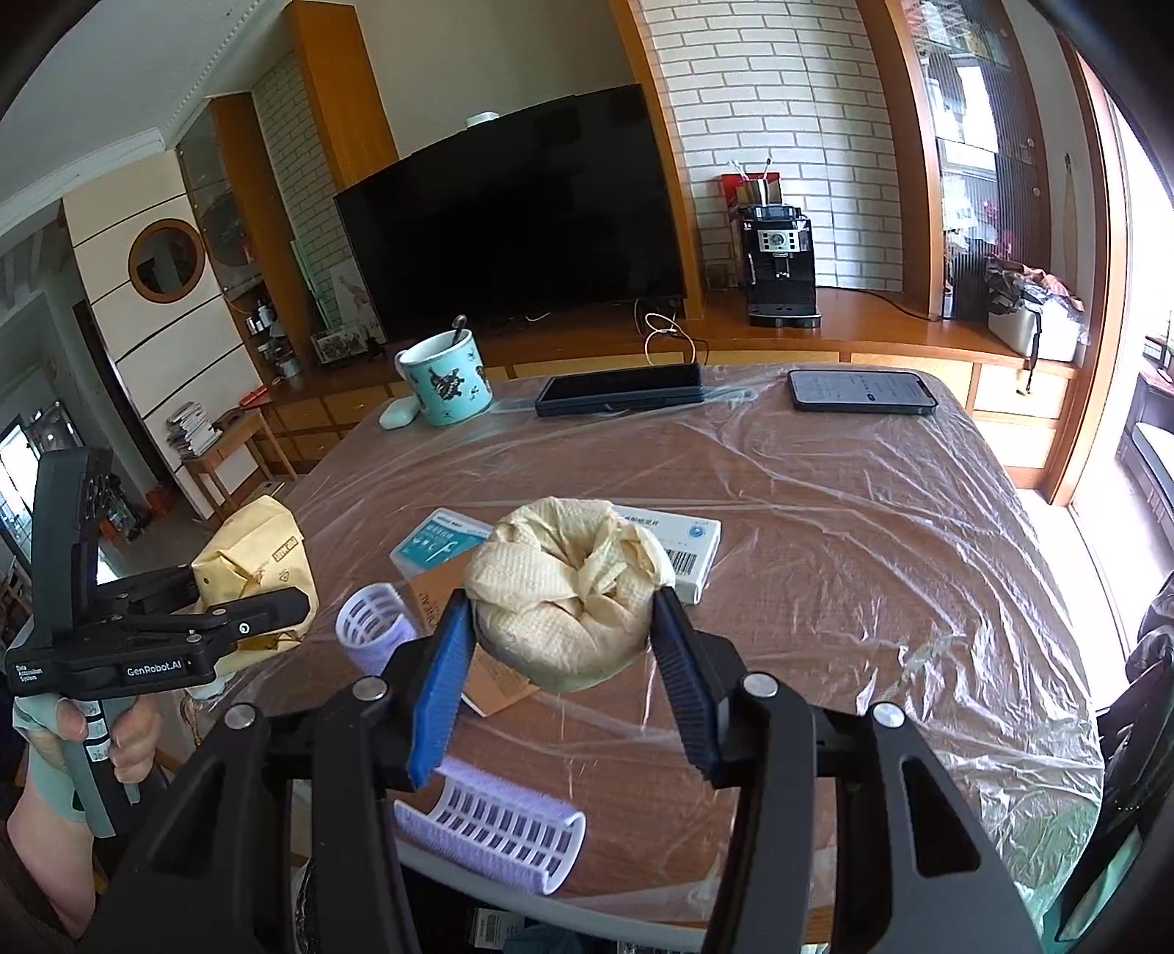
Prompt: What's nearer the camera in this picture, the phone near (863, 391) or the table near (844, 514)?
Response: the table

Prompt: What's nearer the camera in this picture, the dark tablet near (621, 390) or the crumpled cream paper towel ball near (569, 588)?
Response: the crumpled cream paper towel ball

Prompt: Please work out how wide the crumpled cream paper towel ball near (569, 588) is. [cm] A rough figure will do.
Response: about 5 cm

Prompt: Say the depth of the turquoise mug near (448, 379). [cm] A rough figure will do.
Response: about 44 cm

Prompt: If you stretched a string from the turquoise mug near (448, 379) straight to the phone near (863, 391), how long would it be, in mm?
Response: about 402 mm

